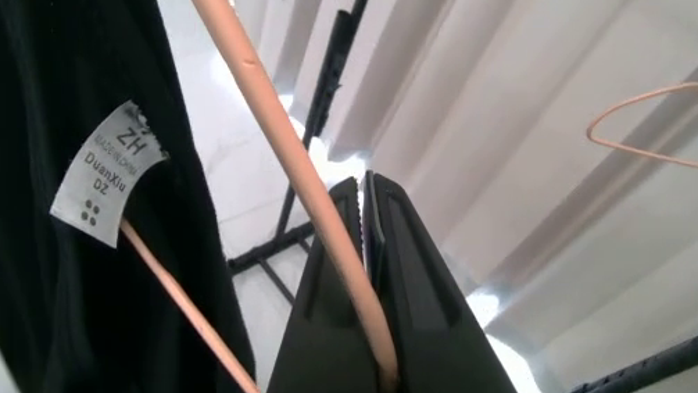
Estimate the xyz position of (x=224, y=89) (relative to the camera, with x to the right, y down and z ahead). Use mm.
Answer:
(-440, -375, 1556)

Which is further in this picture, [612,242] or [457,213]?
[457,213]

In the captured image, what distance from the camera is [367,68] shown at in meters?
1.33

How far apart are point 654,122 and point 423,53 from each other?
57.1cm

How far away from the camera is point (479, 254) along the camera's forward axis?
4.103 ft

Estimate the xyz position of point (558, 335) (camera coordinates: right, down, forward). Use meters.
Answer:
(0.537, 0.358, 1.172)

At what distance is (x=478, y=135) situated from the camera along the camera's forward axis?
3.750ft

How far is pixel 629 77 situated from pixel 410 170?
0.62 m

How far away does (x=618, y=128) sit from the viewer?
90.6 centimetres

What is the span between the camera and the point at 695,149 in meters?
0.83

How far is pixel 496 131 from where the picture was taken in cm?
110.3

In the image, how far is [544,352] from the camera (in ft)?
3.95

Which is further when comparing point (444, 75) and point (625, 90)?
point (444, 75)

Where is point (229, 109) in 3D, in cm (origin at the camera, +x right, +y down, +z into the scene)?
(-40.8, -29.7, 150.8)

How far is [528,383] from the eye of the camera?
1.18 metres

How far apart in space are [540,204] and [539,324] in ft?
1.12

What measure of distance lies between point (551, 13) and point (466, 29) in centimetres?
20.4

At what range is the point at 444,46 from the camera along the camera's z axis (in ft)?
3.73

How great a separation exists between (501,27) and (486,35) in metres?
0.04

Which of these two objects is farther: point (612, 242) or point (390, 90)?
point (390, 90)

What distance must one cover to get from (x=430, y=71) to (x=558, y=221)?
1.606ft
